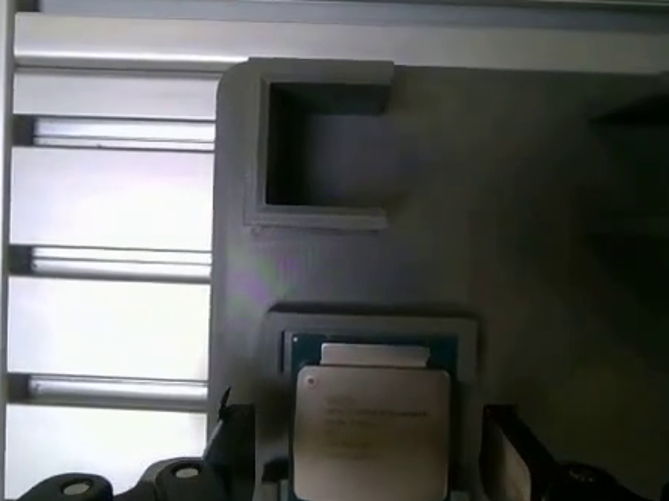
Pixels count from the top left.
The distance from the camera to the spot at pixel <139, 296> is 181 mm.
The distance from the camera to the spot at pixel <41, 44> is 177 mm.
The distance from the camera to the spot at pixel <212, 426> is 177 mm.
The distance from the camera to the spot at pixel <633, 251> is 174 mm.
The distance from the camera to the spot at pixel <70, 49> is 177 mm.
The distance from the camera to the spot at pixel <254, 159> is 135 mm.
